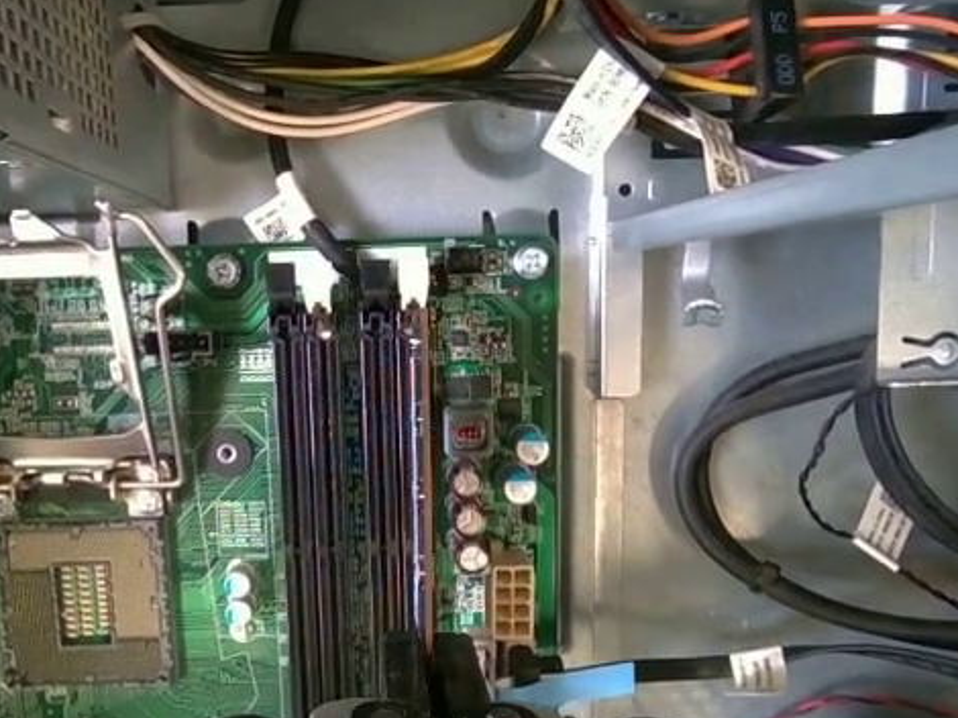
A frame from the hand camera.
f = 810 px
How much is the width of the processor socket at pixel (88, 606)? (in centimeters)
4.0 cm
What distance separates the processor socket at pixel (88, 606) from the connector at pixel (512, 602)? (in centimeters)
10.5 cm
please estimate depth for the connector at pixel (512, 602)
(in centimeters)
19.0 cm
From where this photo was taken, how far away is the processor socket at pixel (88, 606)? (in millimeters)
200 mm
